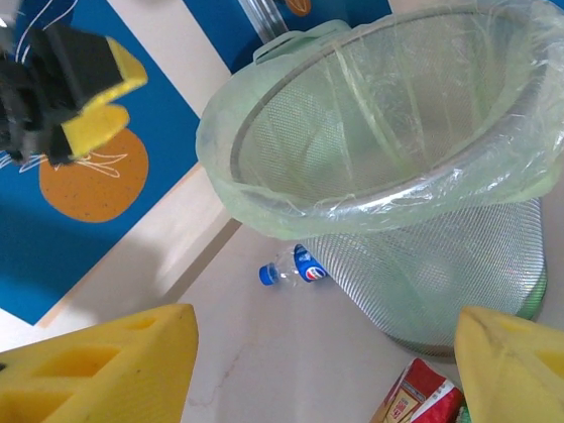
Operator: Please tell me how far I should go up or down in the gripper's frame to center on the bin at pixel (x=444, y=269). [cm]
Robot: 12 centimeters down
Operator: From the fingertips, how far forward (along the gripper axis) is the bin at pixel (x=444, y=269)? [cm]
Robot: 17 centimeters
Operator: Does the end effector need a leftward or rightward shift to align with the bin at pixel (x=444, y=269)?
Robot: right
